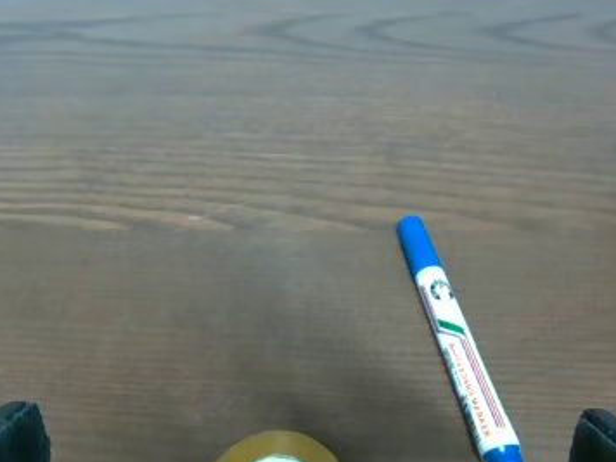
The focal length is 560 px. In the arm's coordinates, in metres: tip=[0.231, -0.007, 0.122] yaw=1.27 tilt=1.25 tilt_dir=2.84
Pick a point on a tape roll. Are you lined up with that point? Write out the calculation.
Tape roll: at (274, 459)
Where the gripper would land, going straight down: below the image
Offset right in the image ≈ -0.011 m
Offset up in the image ≈ 0.050 m
Image right, in the arm's axes = (cos(yaw), sin(yaw)) = (cos(1.27), sin(1.27)) = (0.296, 0.955)
Image up, in the arm's axes = (-sin(yaw), cos(yaw)) = (-0.955, 0.296)
Move = offset right × image right + offset up × image up = -0.011 × (0.296, 0.955) + 0.050 × (-0.955, 0.296) = (-0.051, 0.004) m
Goal = tip + move = (0.231, -0.007) + (-0.051, 0.004) = (0.180, -0.003) m
Length of the move = √((-0.051)² + 0.004²) = 0.051 m
Lined up (within 0.02 m)? 0.051 ≥ 0.02, so no
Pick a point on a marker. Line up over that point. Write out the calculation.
Marker: at (490, 424)
Where the gripper would land, going straight down: below the image
Offset right in the image ≈ 0.075 m
Offset up in the image ≈ 0.065 m
Image right, in the arm's axes = (cos(yaw), sin(yaw)) = (cos(1.27), sin(1.27)) = (0.296, 0.955)
Image up, in the arm's axes = (-sin(yaw), cos(yaw)) = (-0.955, 0.296)
Move = offset right × image right + offset up × image up = 0.075 × (0.296, 0.955) + 0.065 × (-0.955, 0.296) = (-0.040, 0.091) m
Goal = tip + move = (0.231, -0.007) + (-0.040, 0.091) = (0.191, 0.084) m
Length of the move = √((-0.040)² + 0.091²) = 0.099 m
Lined up before the move (within 0.02 m)? 0.099 ≥ 0.02, so no
